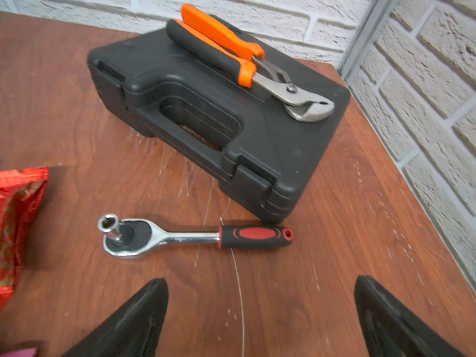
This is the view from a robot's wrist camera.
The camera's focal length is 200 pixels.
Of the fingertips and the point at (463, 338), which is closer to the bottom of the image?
the point at (463, 338)
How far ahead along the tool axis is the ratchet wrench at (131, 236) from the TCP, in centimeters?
4.8
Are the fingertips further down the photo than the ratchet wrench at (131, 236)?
yes
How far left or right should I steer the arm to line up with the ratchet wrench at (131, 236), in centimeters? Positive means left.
9.6
